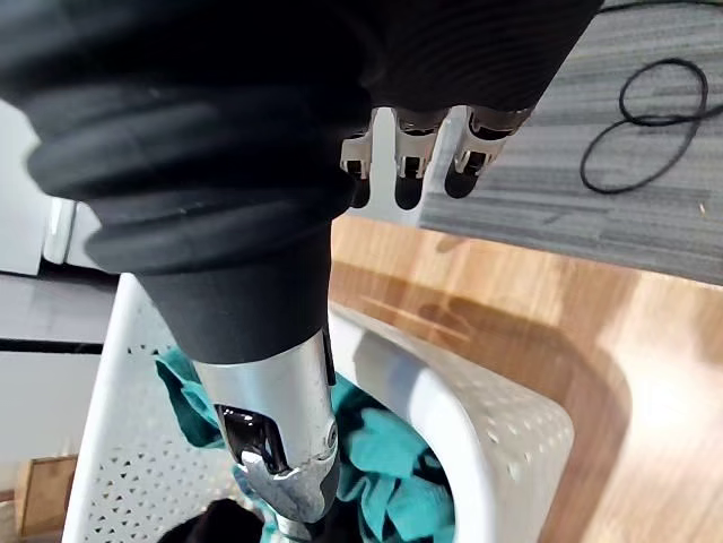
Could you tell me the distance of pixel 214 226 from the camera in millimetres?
50

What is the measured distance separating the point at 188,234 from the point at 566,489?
21.1 centimetres

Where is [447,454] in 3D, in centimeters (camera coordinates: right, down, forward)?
(2.5, 4.5, 9.1)

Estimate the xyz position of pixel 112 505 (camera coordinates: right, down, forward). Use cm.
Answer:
(-14.9, 13.5, 20.9)

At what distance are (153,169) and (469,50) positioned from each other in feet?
0.20

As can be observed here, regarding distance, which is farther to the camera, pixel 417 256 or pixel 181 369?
pixel 417 256

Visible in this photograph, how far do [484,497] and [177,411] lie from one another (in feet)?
0.62

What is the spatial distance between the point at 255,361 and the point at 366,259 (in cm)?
24.4

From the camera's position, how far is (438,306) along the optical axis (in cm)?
24.8

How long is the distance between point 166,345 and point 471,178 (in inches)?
7.87

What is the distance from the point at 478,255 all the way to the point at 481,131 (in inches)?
4.46

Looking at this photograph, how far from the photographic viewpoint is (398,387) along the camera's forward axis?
0.334 ft

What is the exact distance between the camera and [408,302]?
26.8 centimetres

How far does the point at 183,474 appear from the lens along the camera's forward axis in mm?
241

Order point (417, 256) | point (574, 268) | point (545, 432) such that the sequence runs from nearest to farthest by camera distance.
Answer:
1. point (545, 432)
2. point (574, 268)
3. point (417, 256)

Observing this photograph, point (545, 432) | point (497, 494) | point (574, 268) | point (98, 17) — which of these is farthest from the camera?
point (574, 268)

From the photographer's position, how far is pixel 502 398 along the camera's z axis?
12.7 centimetres

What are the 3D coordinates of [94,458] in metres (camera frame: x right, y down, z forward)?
(-0.149, 0.099, 0.195)

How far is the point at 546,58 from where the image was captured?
75 mm

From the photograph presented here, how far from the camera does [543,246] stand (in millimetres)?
655

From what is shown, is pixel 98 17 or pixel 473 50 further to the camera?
pixel 473 50

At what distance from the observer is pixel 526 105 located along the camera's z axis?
0.10 m

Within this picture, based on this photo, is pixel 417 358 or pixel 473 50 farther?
pixel 417 358
